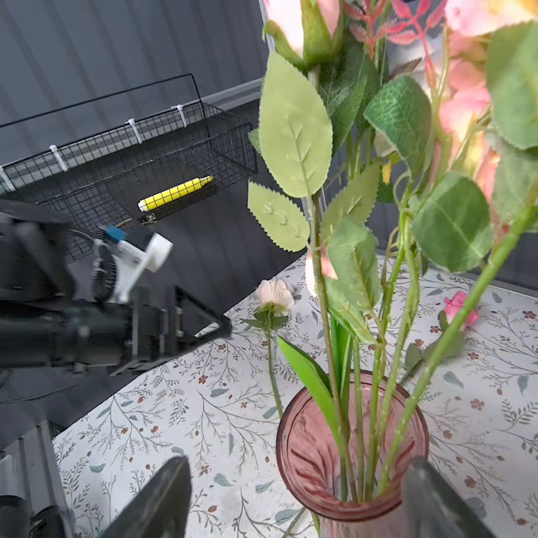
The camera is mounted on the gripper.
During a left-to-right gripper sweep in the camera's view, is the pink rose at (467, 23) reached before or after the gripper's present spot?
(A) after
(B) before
A
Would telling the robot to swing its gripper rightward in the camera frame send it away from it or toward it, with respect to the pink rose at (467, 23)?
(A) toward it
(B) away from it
A
